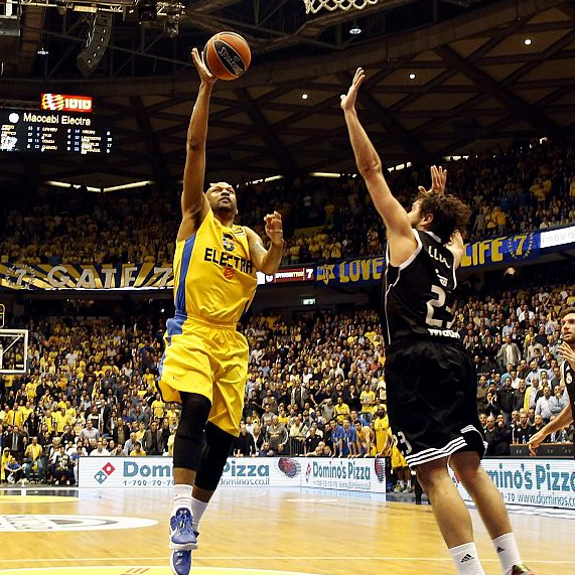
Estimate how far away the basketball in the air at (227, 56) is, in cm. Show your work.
Edge pixels: (227, 31), (227, 81)
Real size ≈ 28.0 cm
Size in pixels = 81 − 31 = 50 px
Focal length ≈ 1010 px
Depth = focal length × real size ÷ size in pixels = 1010 × 28.0 ÷ 50 = 565.6 cm
